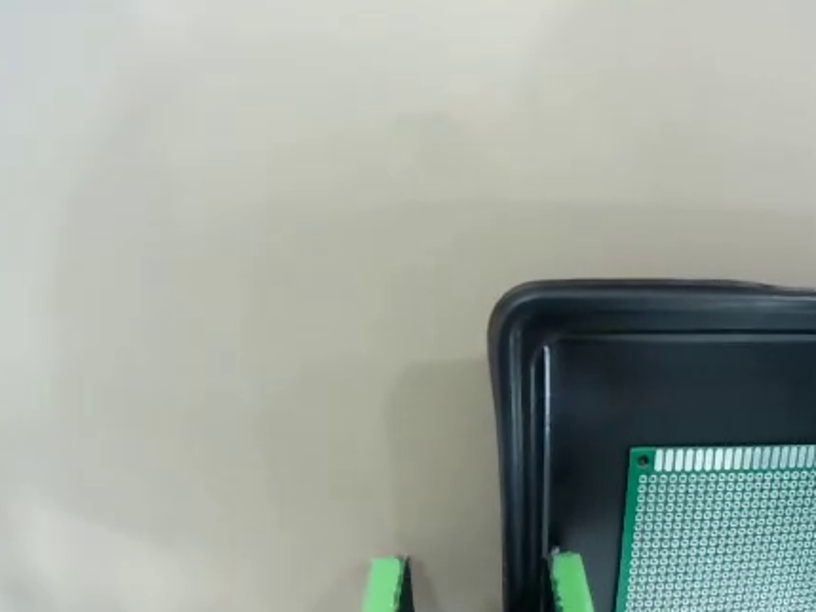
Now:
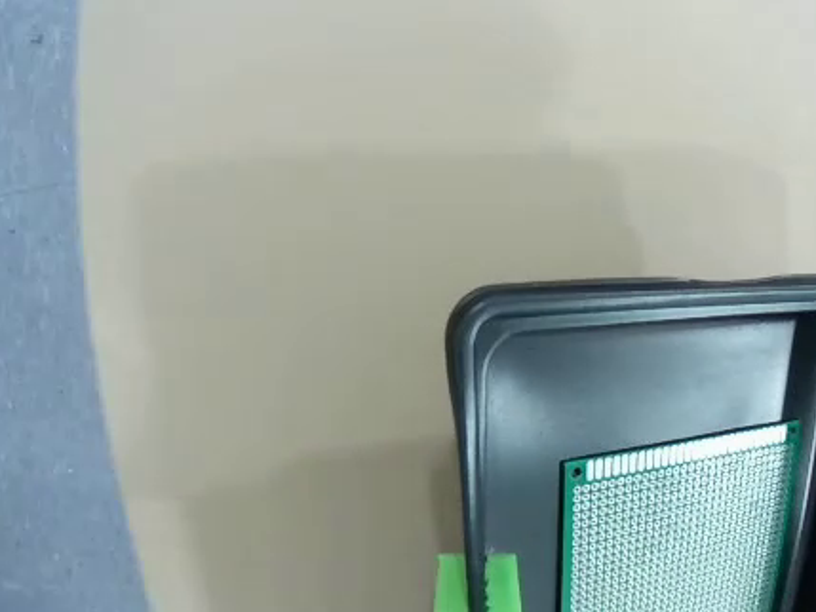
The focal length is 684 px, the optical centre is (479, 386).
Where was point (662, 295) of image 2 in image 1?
moved
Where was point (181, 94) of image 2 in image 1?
out of view
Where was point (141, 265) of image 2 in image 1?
out of view
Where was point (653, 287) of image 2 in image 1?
moved
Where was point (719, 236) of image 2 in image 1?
out of view
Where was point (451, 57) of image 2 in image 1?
out of view
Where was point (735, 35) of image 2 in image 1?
out of view
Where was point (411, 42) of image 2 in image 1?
out of view
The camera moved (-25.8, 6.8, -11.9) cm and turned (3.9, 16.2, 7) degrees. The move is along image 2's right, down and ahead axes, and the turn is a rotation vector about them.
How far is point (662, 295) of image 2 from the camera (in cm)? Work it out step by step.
Same point in image 1: it moved, so can't triangulate
Estimated depth ≈ 12.2 cm
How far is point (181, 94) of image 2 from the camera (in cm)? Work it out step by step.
Same point in image 1: out of view, so can't triangulate
Estimated depth ≈ 16.4 cm
